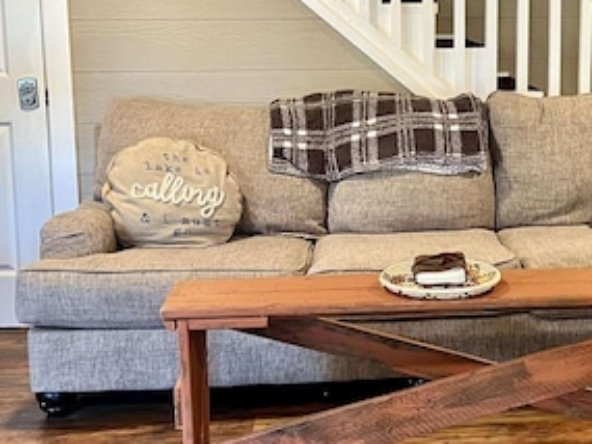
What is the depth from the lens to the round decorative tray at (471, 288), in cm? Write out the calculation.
Edge pixels: (379, 283), (501, 278)
Physical span parallel to the image plane ≈ 30.5 cm
Span in pixels = sqrt((501 - 379)^2 + (283 - 278)^2) = 122 px
Focal length ≈ 1040 px
Distance from the camera = focal length * physical span / span in pixels = 1040 * 30.5 / 122 = 260.0 cm
